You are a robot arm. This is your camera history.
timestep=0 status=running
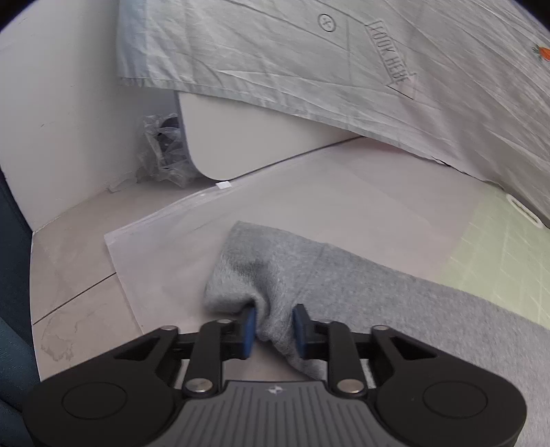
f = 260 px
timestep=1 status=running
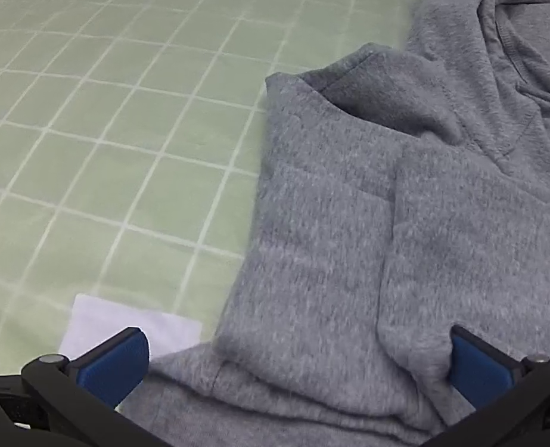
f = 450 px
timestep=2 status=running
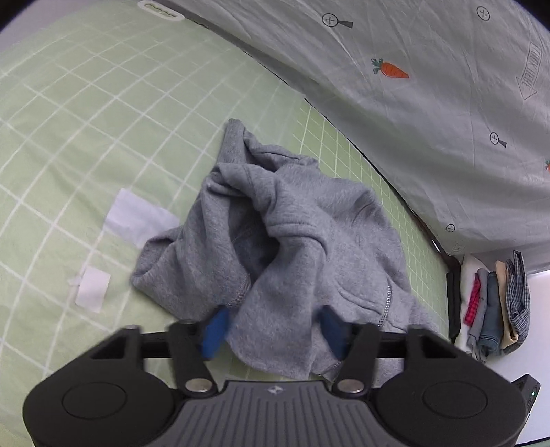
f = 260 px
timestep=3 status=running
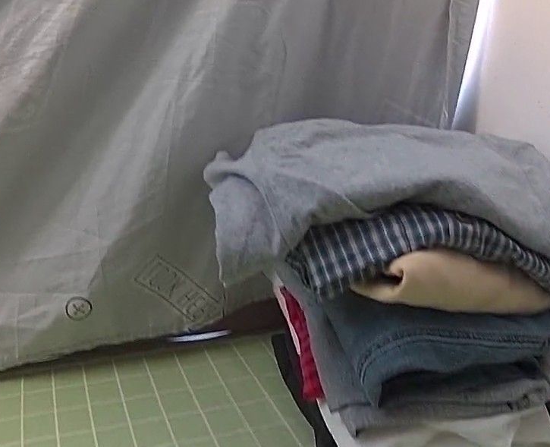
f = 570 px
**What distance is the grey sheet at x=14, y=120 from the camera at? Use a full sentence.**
The range from the camera to the grey sheet at x=14, y=120 is 552 mm.

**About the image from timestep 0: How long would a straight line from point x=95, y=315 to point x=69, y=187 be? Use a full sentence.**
Measured point to point, point x=95, y=315 and point x=69, y=187 are 192 mm apart.

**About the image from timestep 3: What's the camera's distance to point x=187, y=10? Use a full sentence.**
Looking through the camera, point x=187, y=10 is about 580 mm away.

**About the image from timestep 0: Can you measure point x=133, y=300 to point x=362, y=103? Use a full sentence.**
The segment joining point x=133, y=300 and point x=362, y=103 has a length of 385 mm.

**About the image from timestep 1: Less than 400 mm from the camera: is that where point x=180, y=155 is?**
Yes

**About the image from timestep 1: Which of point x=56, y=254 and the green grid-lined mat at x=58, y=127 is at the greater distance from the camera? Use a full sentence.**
Of point x=56, y=254 and the green grid-lined mat at x=58, y=127, the one with the larger depth is the green grid-lined mat at x=58, y=127.

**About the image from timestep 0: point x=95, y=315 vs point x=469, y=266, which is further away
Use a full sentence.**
When point x=95, y=315 and point x=469, y=266 are compared by camera distance, the farther is point x=469, y=266.

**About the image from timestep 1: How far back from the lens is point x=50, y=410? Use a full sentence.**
The distance between the lens and point x=50, y=410 is 75 mm.

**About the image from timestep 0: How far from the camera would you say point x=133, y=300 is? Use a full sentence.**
Point x=133, y=300 is at a depth of 174 mm.

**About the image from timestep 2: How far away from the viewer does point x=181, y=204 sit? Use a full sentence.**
The camera depth at point x=181, y=204 is 213 mm.

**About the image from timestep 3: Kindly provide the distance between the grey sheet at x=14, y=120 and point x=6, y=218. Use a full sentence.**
The grey sheet at x=14, y=120 and point x=6, y=218 are 110 mm apart.

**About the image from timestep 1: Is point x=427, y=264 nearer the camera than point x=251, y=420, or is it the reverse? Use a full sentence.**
Between point x=427, y=264 and point x=251, y=420, the one more in the foreground is point x=251, y=420.

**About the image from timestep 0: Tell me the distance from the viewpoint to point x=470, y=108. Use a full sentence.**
Point x=470, y=108 sits 295 mm from the camera.

